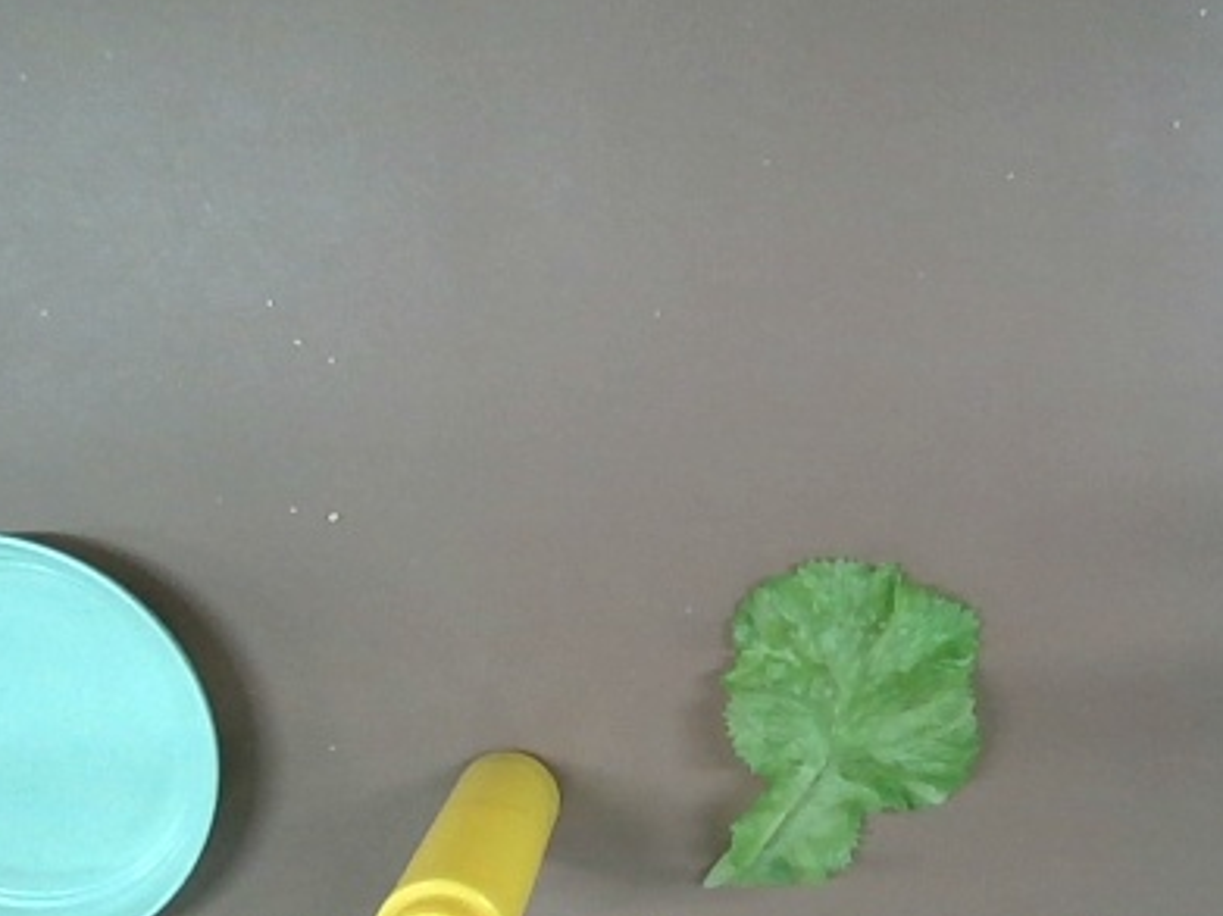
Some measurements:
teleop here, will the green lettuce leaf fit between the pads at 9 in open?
yes
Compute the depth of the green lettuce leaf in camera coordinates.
21.1 in
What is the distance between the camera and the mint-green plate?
21.6 in
